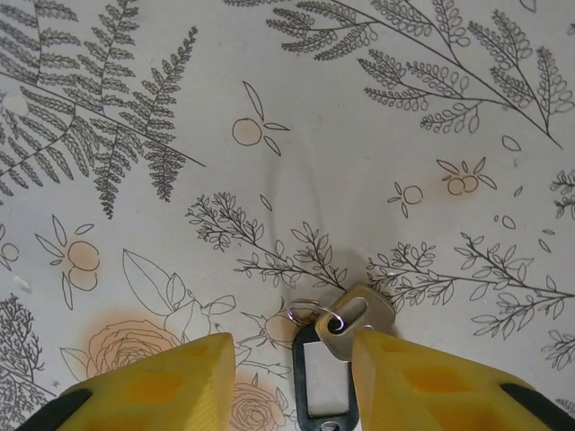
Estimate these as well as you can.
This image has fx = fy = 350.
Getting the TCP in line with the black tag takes 11 mm right and 32 mm down.
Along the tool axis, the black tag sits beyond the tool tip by 16 mm.
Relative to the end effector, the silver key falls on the right.
